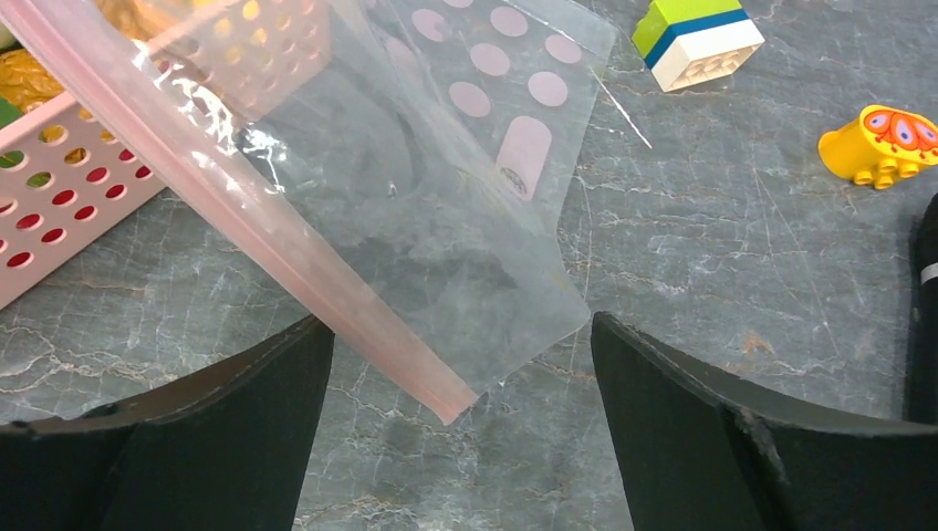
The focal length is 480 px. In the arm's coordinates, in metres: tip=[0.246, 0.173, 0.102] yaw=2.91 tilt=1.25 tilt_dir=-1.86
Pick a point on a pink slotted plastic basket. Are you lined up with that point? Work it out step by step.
Pink slotted plastic basket: at (60, 212)
Going straight down, the gripper lands at: (430, 367)
Error right in the picture: about -0.157 m
Error up in the picture: about 0.051 m
Picture right, in the arm's axes = (cos(yaw), sin(yaw)) = (cos(2.91), sin(2.91)) = (-0.973, 0.230)
Picture up, in the arm's axes = (-sin(yaw), cos(yaw)) = (-0.230, -0.973)
Move = error right * picture right + error up * picture up = -0.157 * (-0.973, 0.230) + 0.051 * (-0.230, -0.973) = (0.141, -0.086) m
Target = tip + move = (0.246, 0.173) + (0.141, -0.086) = (0.387, 0.087) m
Distance to move = sqrt(0.141^2 + (-0.086)^2) = 0.165 m
Lined up (within 0.02 m)? 0.165 >= 0.02, so no
